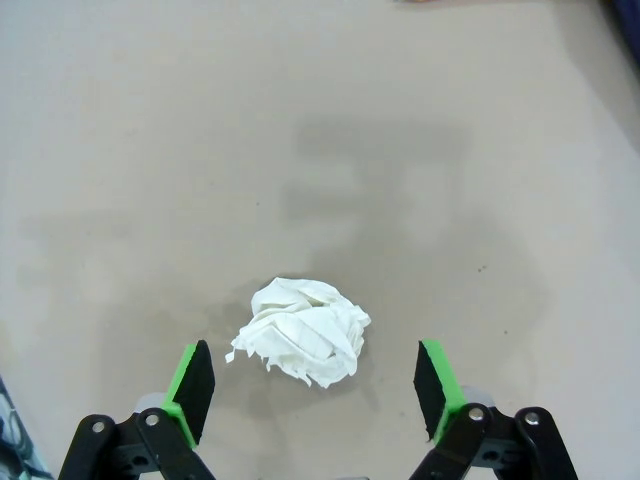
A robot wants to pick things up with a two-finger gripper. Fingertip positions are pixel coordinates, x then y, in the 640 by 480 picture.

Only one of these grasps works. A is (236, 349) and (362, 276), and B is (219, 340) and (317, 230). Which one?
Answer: A

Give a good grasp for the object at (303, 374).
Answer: [[230, 297], [383, 354]]

